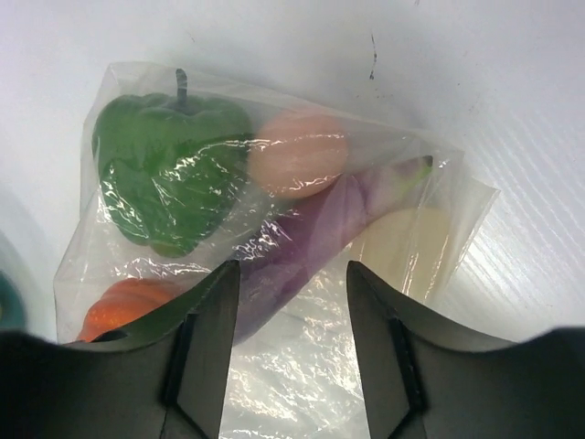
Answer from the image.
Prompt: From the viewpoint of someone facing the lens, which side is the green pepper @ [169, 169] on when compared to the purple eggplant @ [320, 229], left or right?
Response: Right

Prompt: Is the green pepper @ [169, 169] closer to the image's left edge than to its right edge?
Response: Yes

